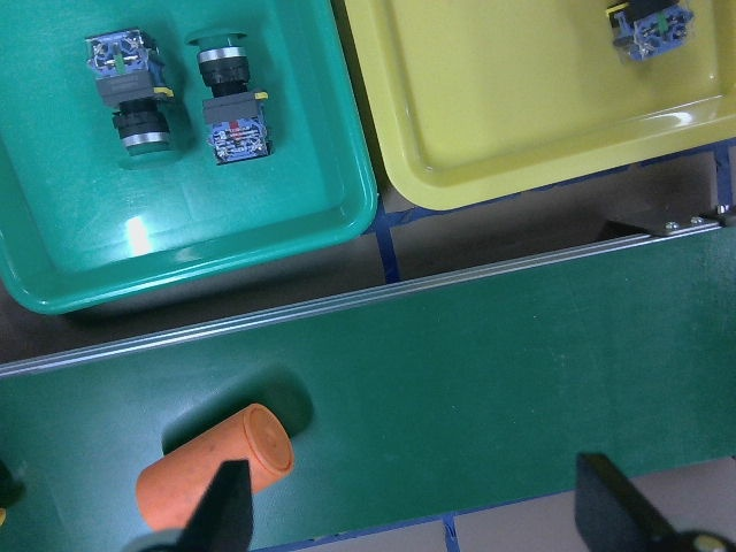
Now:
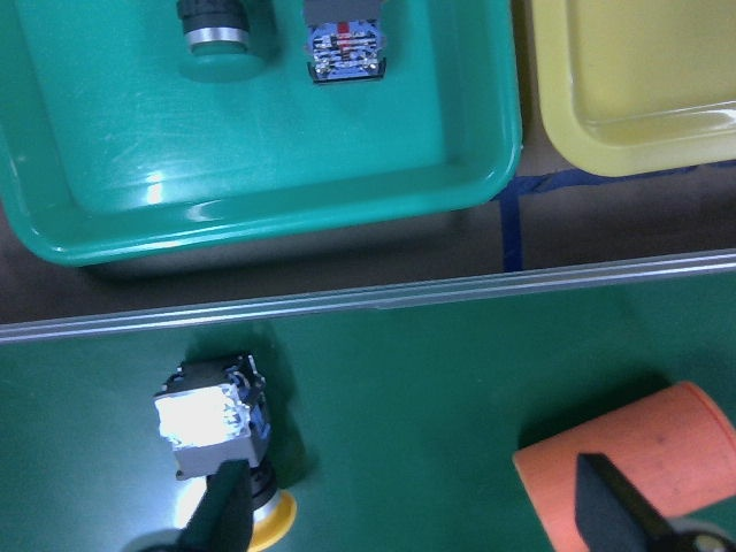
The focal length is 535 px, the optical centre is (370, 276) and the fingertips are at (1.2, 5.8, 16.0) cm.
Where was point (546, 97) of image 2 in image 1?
[386, 158]
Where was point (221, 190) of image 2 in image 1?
[164, 245]
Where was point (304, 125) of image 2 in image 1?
[220, 192]
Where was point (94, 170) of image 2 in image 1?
[66, 240]
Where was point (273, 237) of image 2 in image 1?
[206, 277]
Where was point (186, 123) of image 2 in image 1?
[132, 199]
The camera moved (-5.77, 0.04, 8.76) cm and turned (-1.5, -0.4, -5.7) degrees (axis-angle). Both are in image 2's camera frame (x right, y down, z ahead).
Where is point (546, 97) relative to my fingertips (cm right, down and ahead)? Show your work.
In image 1: (386, 158)
Lens distortion: small
With the camera's turn undone = (386, 158) rotated by (1.5, 0.4, 5.7) degrees = (402, 146)
Disparity in x = 402 − 546 = -144 px
Pixels from centre = 402 − 370 = 32 px
Depth = (focal length × move right − pixels from centre × move ahead) / disparity = (535 × (-5.77) − 32 × 8.76) / (-144) = (-3086.95 − 280.32) / (-144) = -3367.27 / (-144) = 23.4 cm
Right of the camera = (x − centre x) × depth / focal length = (546 − 370) × 23.4 / 535 = 7.7 cm
Down from the camera = (y − centre y) × depth / focal length = (97 − 276) × 23.4 / 535 = -7.8 cm
Offset = (right, down, depth) − fingertips = (7.7, -7.8, 23.4) − (1.2, 5.8, 16.0) = (6.5, -13.6, 7.4) cm
Between the fingers? no
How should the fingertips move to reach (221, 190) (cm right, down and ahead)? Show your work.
In image 1: (164, 245)
Lens distortion: small
With the camera's turn undone = (164, 245) rotated by (1.5, 0.4, 5.7) degrees = (173, 211)
Disparity in x = 173 − 221 = -48 px
Pixels from centre = 173 − 370 = -197 px
Depth = (focal length × move right − pixels from centre × move ahead) / disparity = (535 × (-5.77) − (-197) × 8.76) / (-48) = (-3086.95 − (-1725.72)) / (-48) = -1361.23 / (-48) = 28.4 cm
Right of the camera = (x − centre x) × depth / focal length = (221 − 370) × 28.4 / 535 = -7.9 cm
Down from the camera = (y − centre y) × depth / focal length = (190 − 276) × 28.4 / 535 = -4.6 cm
Offset = (right, down, depth) − fingertips = (-7.9, -4.6, 28.4) − (1.2, 5.8, 16.0) = (-9.1, -10.4, 12.4) cm
Between the fingers? no
